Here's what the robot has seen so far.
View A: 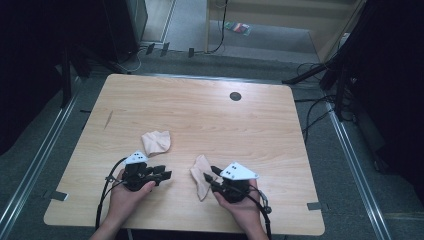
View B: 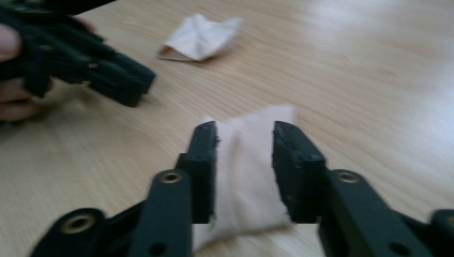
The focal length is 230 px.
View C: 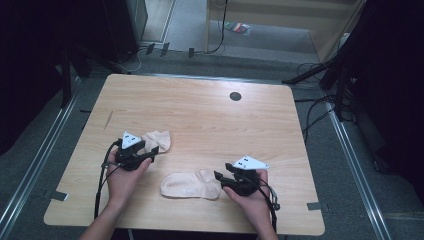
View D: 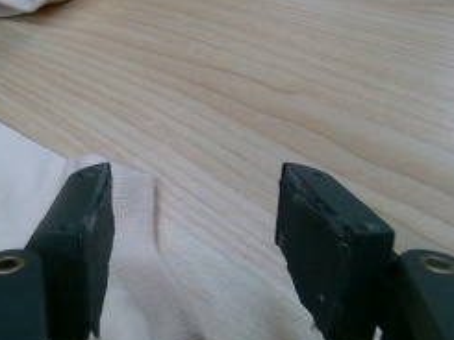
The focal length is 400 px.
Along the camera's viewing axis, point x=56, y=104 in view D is 19.7 centimetres out.
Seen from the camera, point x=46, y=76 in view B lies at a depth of 16.1 centimetres.
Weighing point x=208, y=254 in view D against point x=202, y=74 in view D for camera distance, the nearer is point x=208, y=254 in view D.
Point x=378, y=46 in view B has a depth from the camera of 26.5 centimetres.
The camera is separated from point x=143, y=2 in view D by 24.3 centimetres.
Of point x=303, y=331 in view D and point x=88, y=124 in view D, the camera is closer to point x=303, y=331 in view D.
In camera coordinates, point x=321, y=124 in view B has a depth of 19.4 centimetres.
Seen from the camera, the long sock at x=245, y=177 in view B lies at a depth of 16.3 centimetres.
